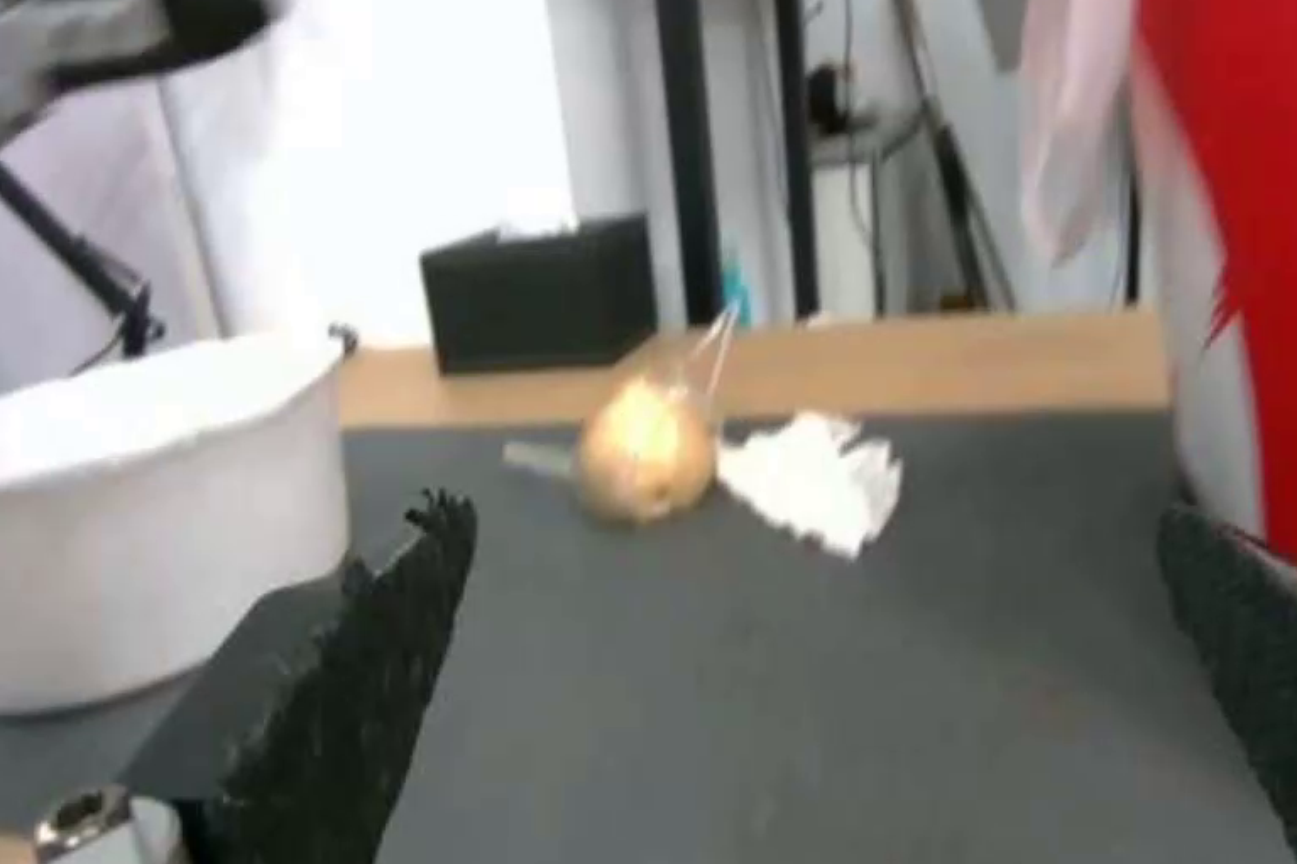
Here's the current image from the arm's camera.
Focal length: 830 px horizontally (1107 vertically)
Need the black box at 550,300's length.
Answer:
About 8.7 inches, I think.
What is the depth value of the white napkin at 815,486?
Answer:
18.9 inches, roughly.
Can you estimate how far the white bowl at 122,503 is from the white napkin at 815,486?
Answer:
Best guess: 13.3 inches.
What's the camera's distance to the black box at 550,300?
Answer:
About 31.0 inches.
